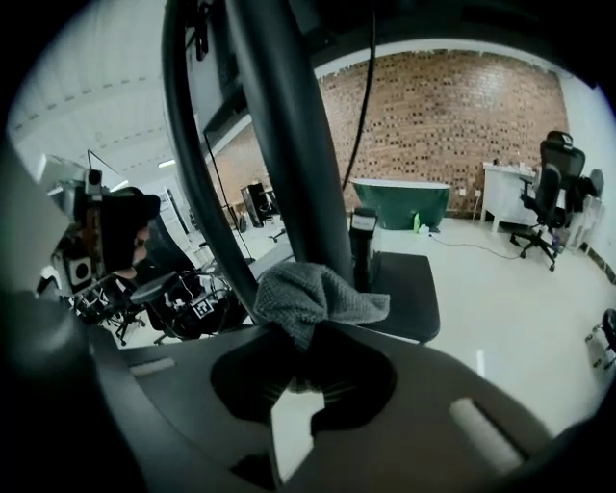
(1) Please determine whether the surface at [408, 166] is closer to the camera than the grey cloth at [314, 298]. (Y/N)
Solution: N
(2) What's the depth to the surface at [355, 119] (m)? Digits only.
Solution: 1.74
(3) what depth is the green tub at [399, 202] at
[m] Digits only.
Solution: 1.53
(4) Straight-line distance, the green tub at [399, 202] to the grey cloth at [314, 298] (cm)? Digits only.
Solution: 189
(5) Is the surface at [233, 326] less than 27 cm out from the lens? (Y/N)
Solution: N
